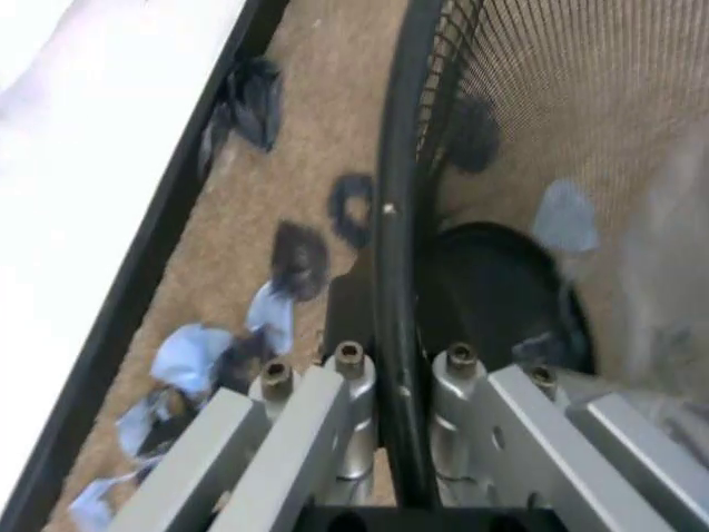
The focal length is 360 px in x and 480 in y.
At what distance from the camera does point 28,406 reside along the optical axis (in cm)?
27.3

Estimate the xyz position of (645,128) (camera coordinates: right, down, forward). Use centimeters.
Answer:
(25.8, -9.2, 32.1)

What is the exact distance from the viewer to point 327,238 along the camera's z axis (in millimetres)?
351

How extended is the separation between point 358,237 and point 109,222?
0.683 ft

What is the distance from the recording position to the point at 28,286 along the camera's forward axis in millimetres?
236

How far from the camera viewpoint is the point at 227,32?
1.038 feet

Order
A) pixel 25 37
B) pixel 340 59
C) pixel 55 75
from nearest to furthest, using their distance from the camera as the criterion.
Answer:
pixel 25 37 < pixel 55 75 < pixel 340 59

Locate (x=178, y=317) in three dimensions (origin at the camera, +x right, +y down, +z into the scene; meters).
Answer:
(-0.169, 0.037, 0.343)

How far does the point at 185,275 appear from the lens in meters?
0.349

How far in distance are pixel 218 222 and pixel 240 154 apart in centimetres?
5.5

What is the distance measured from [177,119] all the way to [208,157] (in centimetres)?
4.6

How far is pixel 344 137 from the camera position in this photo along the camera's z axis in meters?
0.361

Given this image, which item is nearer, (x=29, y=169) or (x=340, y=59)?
(x=29, y=169)

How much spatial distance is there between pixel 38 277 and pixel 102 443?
0.157m

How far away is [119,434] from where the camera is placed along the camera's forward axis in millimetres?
337

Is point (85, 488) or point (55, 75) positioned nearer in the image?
point (55, 75)

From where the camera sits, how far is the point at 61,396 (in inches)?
11.74
